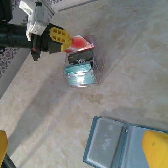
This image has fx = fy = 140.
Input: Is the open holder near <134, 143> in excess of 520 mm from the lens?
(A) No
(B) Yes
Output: A
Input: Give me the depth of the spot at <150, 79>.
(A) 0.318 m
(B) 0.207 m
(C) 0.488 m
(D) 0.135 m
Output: A
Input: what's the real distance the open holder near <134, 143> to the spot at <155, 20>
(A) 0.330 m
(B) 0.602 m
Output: A
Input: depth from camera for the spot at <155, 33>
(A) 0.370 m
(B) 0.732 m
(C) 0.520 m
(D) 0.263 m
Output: A
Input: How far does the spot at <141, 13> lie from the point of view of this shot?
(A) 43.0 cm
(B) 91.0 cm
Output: A
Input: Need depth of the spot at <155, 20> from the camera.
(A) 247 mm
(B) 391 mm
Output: B
